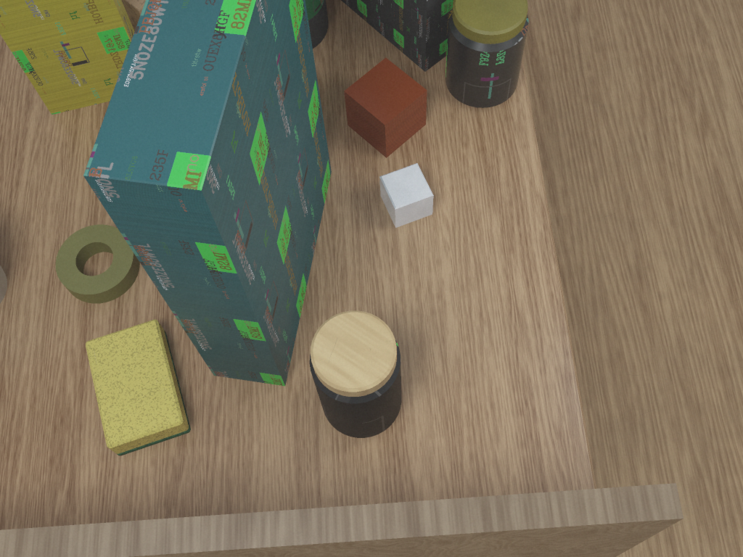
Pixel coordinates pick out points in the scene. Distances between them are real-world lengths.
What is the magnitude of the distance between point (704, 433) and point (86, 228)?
3.731ft

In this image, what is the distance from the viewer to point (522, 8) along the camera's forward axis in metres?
0.708

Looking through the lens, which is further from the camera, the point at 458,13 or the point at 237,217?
the point at 458,13

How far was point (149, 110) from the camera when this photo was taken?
42.8 cm

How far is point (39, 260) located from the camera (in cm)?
74.4

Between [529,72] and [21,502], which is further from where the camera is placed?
[529,72]

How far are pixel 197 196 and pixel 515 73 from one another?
0.432 meters

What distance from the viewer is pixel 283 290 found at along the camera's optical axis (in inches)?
24.72

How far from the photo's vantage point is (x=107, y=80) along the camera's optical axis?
2.583 ft

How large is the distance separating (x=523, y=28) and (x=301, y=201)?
0.248 m

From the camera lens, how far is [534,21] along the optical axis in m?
1.854

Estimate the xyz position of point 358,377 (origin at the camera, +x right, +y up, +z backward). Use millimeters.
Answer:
(-8, -65, -562)

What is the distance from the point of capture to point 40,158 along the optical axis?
789mm

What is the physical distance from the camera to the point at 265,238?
21.73 inches

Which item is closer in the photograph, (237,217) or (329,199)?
(237,217)

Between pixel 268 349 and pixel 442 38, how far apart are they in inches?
14.05

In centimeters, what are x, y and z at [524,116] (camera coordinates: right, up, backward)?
(14.2, 15.0, -78.7)
